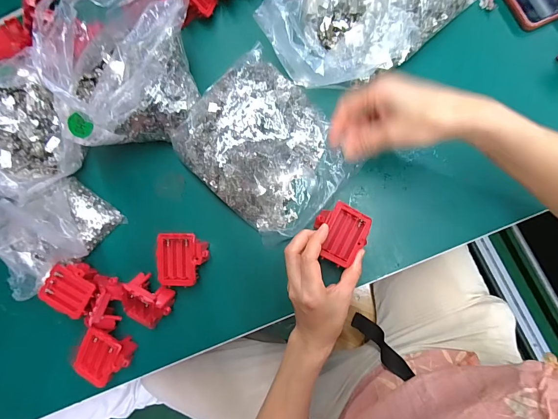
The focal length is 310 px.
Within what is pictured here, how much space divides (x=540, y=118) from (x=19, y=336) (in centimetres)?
77.8

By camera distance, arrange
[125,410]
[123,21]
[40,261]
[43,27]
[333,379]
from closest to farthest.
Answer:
1. [43,27]
2. [123,21]
3. [40,261]
4. [333,379]
5. [125,410]

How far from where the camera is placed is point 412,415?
0.31 m

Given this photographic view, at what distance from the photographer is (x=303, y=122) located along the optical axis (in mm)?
407

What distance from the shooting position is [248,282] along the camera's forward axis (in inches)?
16.57

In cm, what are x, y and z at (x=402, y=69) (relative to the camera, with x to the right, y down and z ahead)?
(16.2, -18.4, 41.4)

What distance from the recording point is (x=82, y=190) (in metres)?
0.44

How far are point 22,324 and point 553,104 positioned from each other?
78.2cm

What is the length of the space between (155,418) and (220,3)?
56.93 inches

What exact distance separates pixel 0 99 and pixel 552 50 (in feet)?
2.37

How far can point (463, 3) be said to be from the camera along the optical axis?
15.69 inches

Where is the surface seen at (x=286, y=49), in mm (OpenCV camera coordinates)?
(9, -188, 369)

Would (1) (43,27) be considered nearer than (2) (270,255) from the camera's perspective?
Yes

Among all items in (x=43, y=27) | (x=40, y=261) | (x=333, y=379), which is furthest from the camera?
(x=333, y=379)

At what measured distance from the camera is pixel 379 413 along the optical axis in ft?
1.09

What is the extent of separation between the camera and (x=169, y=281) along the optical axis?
0.40m

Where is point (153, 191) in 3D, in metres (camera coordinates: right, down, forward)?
(-0.179, -0.026, 0.450)

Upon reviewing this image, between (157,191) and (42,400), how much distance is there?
0.33 meters

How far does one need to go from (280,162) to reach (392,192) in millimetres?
150

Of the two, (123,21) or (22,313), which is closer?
(123,21)

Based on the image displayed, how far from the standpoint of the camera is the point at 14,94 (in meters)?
0.43

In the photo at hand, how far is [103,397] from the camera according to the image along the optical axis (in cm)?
67.6

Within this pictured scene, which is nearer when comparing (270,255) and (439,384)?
(439,384)
